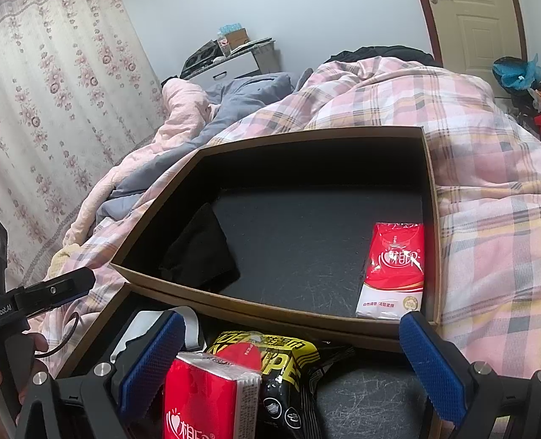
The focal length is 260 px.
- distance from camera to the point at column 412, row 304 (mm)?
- 174 millimetres.
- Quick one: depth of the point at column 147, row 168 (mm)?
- 500 millimetres.
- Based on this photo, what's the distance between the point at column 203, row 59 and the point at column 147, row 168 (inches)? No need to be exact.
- 68 inches.
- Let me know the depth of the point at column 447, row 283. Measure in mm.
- 168 millimetres.
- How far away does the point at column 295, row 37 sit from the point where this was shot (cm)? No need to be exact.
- 167 centimetres.
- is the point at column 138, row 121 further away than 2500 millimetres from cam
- Nope.
